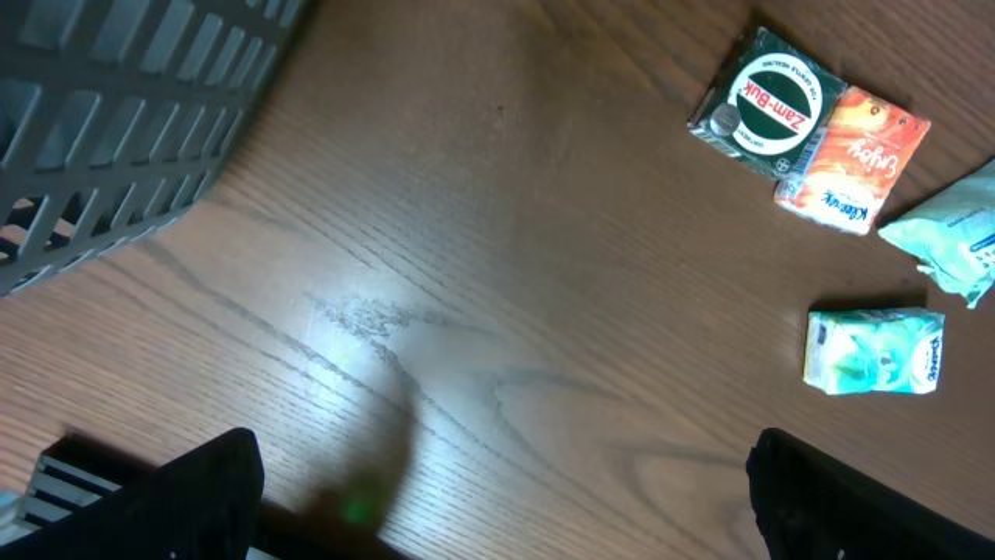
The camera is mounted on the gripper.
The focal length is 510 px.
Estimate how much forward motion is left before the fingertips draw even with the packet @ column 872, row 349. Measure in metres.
0.197 metres.
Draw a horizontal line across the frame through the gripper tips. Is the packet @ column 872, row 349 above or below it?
Above.
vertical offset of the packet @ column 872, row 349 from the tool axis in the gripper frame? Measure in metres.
0.107 metres down.
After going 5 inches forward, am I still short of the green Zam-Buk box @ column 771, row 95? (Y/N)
Y.
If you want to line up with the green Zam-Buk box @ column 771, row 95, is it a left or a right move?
Right.
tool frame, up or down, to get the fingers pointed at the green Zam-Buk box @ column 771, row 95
Up.
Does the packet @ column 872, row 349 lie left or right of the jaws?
Right.
